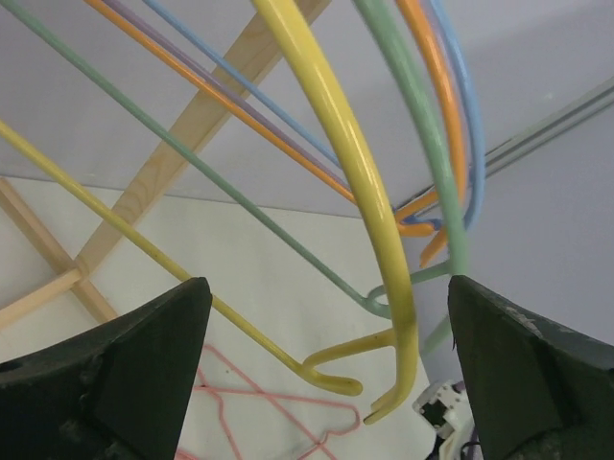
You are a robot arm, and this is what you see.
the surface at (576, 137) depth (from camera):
68.8 cm.
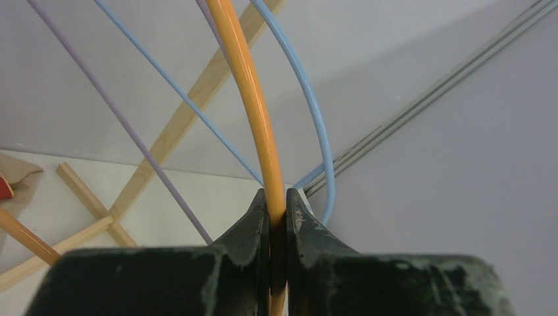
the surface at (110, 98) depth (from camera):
46.8 cm.
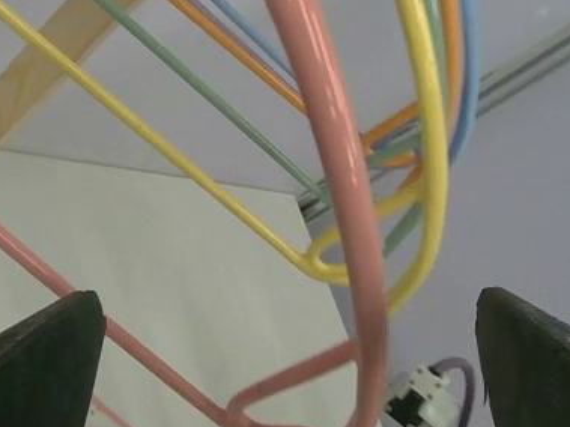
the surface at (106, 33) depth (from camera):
31.6 cm.
